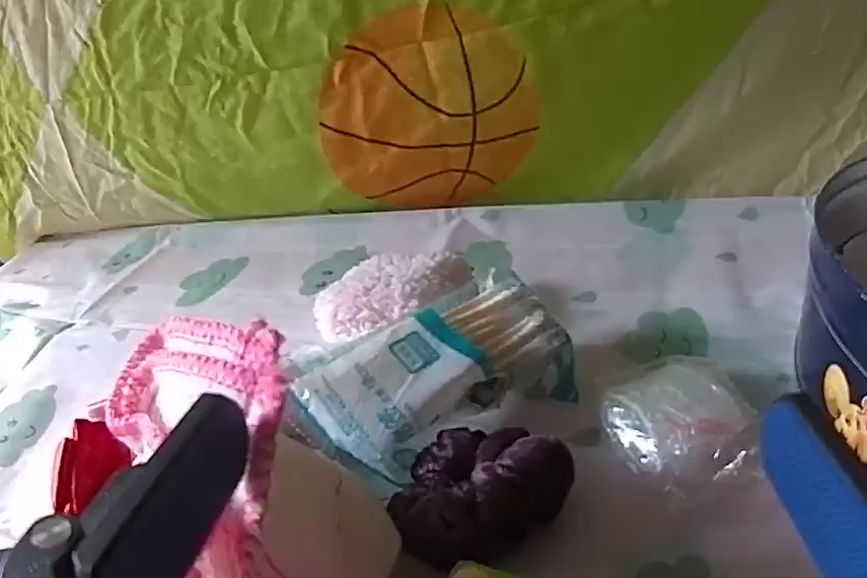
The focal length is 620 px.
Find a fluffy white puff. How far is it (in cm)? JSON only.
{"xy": [389, 289], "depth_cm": 28.9}
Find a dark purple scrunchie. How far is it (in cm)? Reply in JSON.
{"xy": [480, 486], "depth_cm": 18.1}
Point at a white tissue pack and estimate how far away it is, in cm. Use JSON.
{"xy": [382, 391], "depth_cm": 21.7}
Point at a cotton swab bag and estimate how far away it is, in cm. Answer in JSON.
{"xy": [499, 331], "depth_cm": 24.9}
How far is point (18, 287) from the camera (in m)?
0.414
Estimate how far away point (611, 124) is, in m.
0.398
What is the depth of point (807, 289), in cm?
23.7
